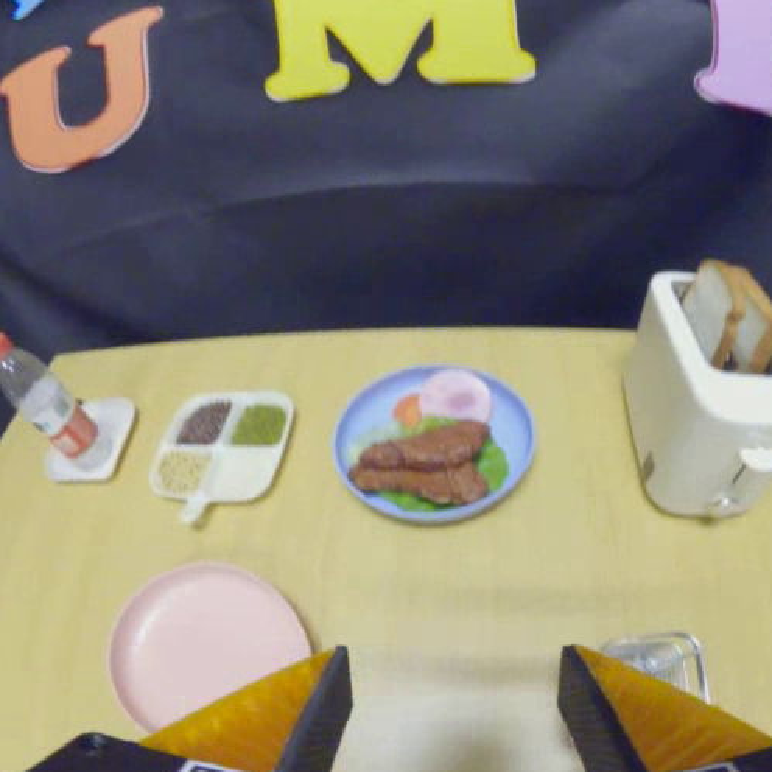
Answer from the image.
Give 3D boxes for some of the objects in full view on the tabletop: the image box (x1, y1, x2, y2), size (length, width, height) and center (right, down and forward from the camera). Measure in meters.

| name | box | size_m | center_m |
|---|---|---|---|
| white divided tray | [149, 391, 294, 523] | [0.171, 0.158, 0.019] | [-0.190, 0.085, 0.548] |

